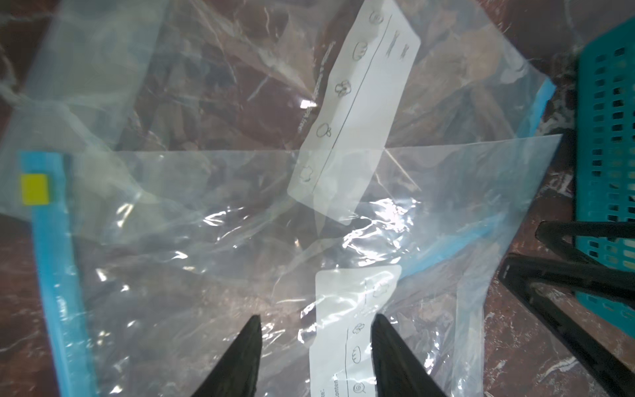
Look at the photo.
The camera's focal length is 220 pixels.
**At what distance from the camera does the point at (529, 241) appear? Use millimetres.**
242 millimetres from the camera.

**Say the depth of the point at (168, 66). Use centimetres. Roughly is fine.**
Close to 12 centimetres.

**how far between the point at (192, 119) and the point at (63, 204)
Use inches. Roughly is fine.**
About 3 inches, straight-line.

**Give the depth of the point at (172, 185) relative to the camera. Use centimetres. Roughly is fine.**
The point at (172, 185) sits about 13 centimetres away.

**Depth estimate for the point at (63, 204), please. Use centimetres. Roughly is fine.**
11 centimetres from the camera.

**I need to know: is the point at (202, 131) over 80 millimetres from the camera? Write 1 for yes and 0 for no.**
1

